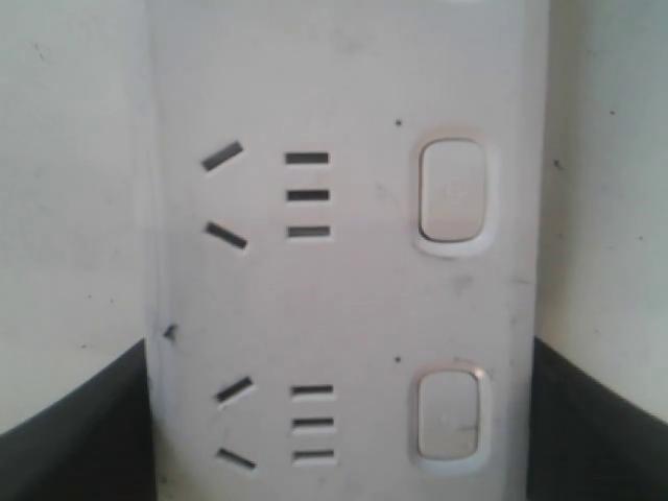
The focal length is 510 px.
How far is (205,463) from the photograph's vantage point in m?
0.09

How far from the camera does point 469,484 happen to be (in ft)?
0.30

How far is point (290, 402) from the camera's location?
85 mm

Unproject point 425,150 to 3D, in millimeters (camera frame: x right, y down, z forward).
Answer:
(14, -12, 79)

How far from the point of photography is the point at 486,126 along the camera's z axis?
0.08 metres

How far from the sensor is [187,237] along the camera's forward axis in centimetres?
8.1

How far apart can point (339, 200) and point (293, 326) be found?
0.02 metres

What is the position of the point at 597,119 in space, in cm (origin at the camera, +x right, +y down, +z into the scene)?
(5.7, -2.3, 11.1)

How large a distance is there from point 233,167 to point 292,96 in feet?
0.05

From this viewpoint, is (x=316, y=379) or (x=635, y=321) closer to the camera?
(x=316, y=379)

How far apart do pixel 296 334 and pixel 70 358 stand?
0.08 meters

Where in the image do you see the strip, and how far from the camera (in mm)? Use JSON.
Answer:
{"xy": [344, 292], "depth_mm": 82}

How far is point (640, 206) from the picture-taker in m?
0.11

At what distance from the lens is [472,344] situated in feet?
0.28

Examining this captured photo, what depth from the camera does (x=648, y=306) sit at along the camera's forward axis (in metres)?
0.12

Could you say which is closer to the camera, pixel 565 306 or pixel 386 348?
pixel 386 348

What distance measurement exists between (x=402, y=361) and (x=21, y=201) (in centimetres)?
9.6
